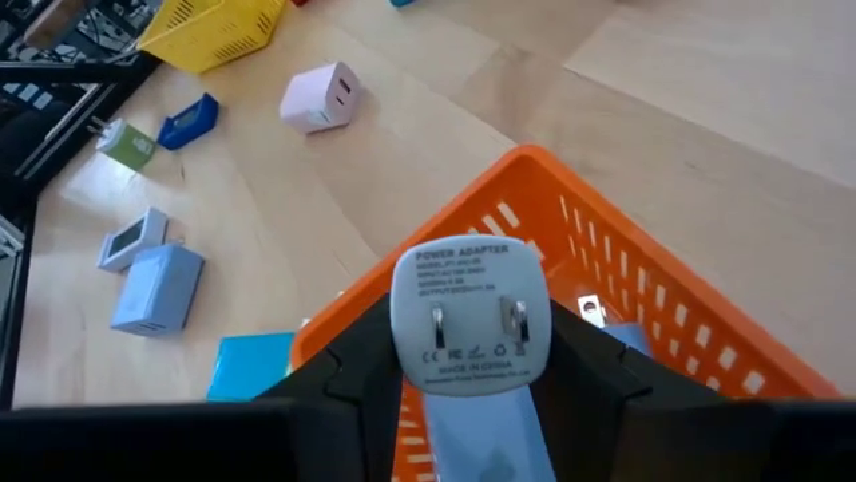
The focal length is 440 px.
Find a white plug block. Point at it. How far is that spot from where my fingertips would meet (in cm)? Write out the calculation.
Where the fingertips would meet: pixel (468, 312), depth ≈ 10.9 cm
White plug block: pixel (471, 296), depth ≈ 8.2 cm
Ahead = object depth - fingertip depth = 8.2 - 10.9 = -2.7 cm
Right of the fingertips ≈ -0.2 cm
Down from the fingertips ≈ -0.8 cm
Total distance = √(ahead² + right² + down²) = √((-2.7)² + (-0.2)² + (-0.8)²) = 2.8 cm
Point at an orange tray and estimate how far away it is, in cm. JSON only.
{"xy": [530, 201], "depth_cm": 14.1}
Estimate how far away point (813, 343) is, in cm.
13.0
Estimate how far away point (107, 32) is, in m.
1.73
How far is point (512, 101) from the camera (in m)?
0.24
